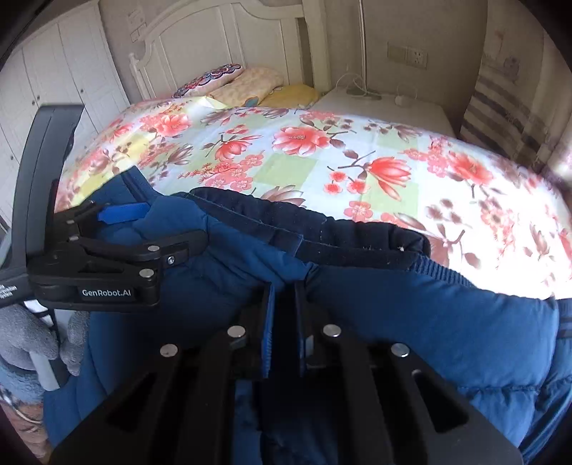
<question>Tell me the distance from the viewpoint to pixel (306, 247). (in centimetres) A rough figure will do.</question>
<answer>14 cm.</answer>
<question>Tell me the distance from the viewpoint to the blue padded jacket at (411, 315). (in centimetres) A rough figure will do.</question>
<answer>9 cm.</answer>
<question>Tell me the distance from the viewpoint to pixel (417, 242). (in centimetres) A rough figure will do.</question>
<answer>13 cm.</answer>
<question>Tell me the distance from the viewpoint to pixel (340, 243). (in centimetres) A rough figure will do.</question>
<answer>14 cm.</answer>
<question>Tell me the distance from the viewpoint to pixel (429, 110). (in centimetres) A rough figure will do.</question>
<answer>63 cm.</answer>
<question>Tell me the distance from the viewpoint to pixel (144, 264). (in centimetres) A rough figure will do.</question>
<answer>10 cm.</answer>
